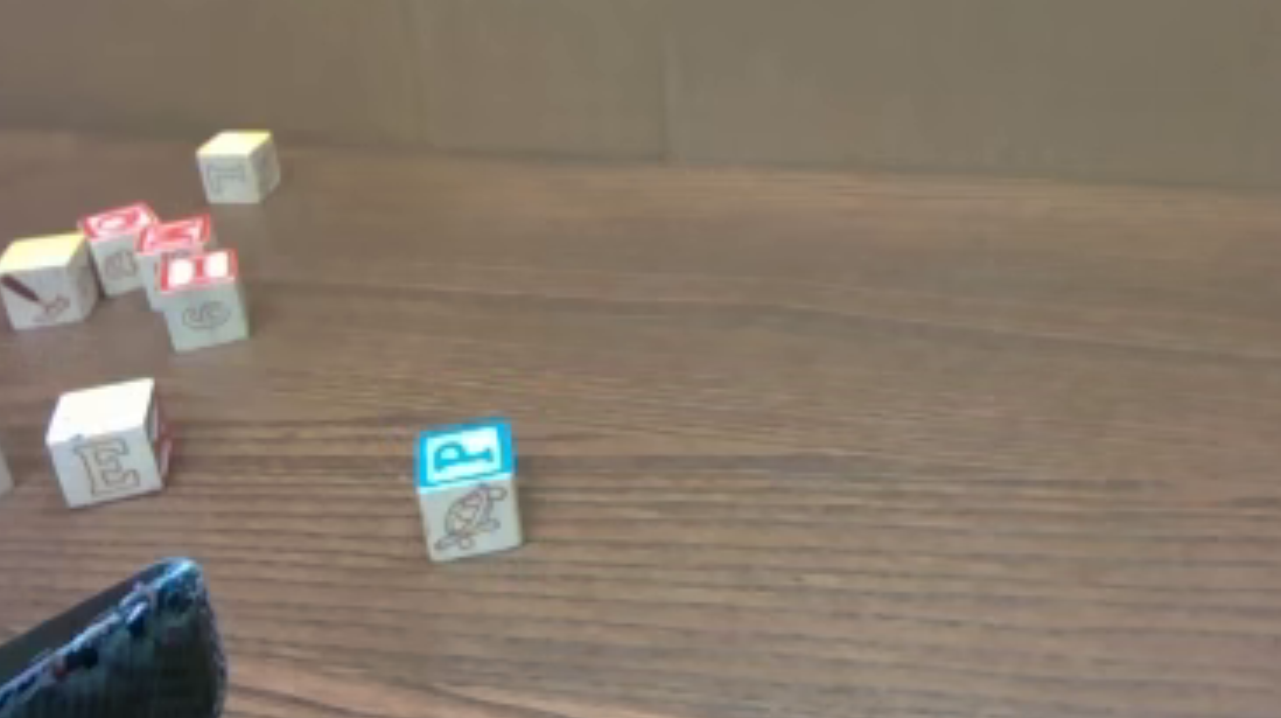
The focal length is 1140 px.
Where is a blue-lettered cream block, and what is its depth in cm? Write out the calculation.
Pixel: (463, 457)
Opposite edges: (457, 424), (478, 552)
Span in the image = √((478 − 457)² + (552 − 424)²) = 130 px
True span ≈ 4.2 cm
Depth = focal length × true span / span in the image = 1140 × 4.2 / 130 = 36.8 cm
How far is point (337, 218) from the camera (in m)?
0.598
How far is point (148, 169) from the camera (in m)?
0.662
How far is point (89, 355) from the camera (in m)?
0.482
